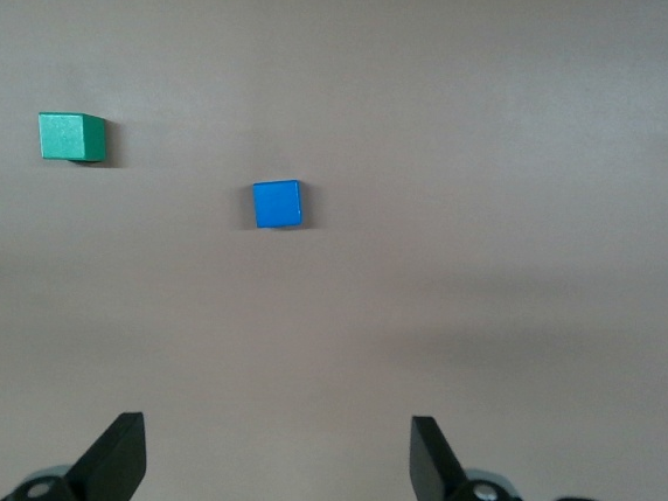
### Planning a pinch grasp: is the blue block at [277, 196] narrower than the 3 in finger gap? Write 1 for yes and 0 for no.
1

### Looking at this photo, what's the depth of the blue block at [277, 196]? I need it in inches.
Around 19.8 in.

